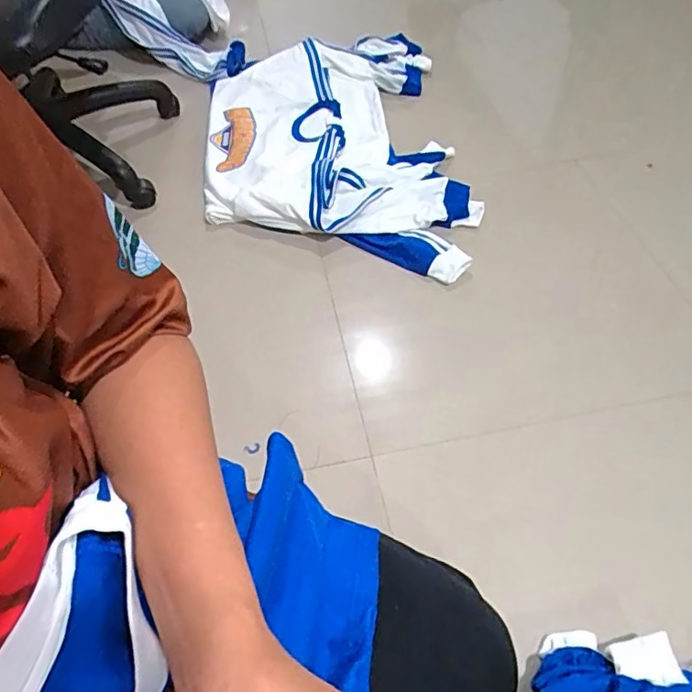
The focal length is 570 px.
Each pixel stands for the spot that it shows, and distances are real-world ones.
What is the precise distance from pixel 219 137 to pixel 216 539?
1.197 meters

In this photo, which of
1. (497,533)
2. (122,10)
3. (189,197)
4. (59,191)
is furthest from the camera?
(122,10)

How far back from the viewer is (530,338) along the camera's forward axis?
1149 millimetres

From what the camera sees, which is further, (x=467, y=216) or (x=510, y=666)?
(x=467, y=216)

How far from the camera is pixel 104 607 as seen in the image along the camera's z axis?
0.307m

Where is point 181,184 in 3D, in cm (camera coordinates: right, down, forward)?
(-38.0, -37.1, 128.0)

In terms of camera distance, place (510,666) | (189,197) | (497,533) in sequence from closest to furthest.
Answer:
1. (510,666)
2. (497,533)
3. (189,197)

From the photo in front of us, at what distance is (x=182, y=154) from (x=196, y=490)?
1198 millimetres

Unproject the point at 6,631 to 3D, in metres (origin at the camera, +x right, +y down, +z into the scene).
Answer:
(-0.153, 0.128, 0.256)

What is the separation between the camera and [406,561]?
599 millimetres

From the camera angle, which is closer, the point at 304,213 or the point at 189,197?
the point at 304,213

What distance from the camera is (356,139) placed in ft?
4.339

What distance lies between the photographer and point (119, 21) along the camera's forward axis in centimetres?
157.6

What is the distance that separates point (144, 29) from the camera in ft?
5.129

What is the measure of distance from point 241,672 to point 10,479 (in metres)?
0.133

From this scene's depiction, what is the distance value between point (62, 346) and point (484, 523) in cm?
62.8

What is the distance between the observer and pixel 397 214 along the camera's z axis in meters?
1.105

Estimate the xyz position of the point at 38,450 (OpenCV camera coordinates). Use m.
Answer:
(-0.132, 0.045, 0.241)

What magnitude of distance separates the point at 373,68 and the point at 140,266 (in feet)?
4.217

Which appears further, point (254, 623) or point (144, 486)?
point (144, 486)

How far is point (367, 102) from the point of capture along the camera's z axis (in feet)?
4.501

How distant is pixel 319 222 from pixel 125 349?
0.779 meters

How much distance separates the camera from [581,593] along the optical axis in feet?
2.421
